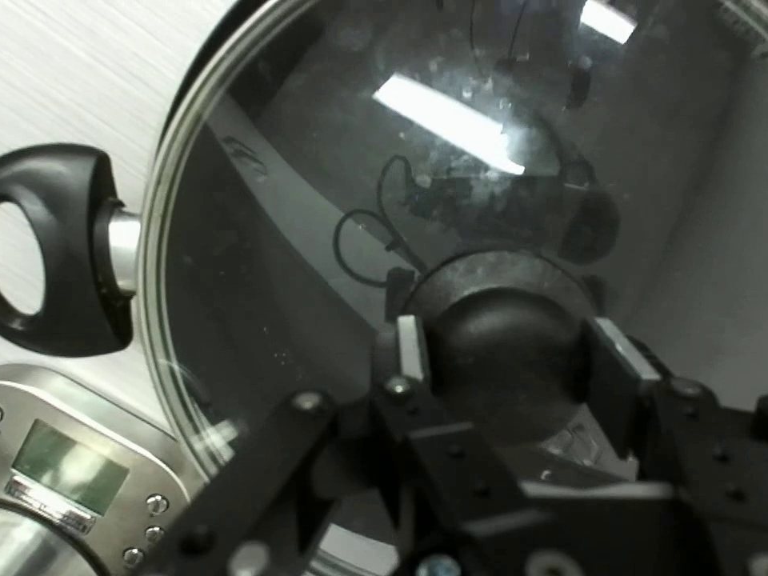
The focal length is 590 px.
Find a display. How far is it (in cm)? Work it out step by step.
Position in the image: (56, 461)
Endpoints: (24, 443), (116, 495)
Apparent size = sqrt((116 - 24)**2 + (495 - 443)**2) = 106 px
Real size ~ 6.1 cm
Distance = focal length * real size / apparent size = 590 * 6.1 / 106 = 34.0 cm
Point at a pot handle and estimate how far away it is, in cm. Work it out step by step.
Position in the image: (52, 178)
Endpoints: (31, 147), (44, 353)
Apparent size = sqrt((44 - 31)**2 + (353 - 147)**2) = 206 px
Real size ~ 7.8 cm
Distance = focal length * real size / apparent size = 590 * 7.8 / 206 = 22.3 cm
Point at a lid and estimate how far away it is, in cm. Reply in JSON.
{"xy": [625, 137], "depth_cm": 18.6}
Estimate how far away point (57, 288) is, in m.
0.216
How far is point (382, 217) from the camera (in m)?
0.200
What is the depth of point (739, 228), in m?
0.194
